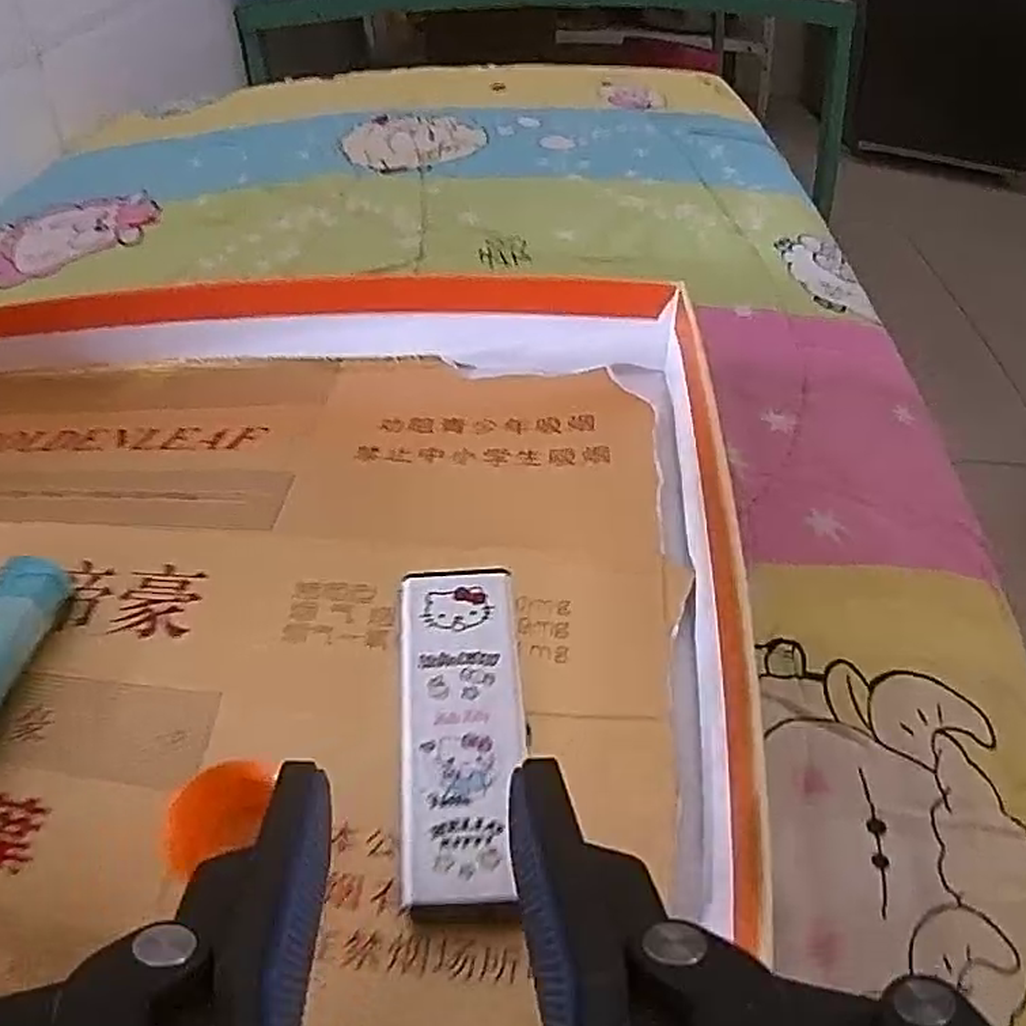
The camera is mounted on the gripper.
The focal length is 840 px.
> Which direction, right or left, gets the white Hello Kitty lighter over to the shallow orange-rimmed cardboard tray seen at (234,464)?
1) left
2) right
1
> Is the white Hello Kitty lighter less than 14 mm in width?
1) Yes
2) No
2
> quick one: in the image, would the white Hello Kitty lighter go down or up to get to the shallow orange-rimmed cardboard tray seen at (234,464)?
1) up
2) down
1
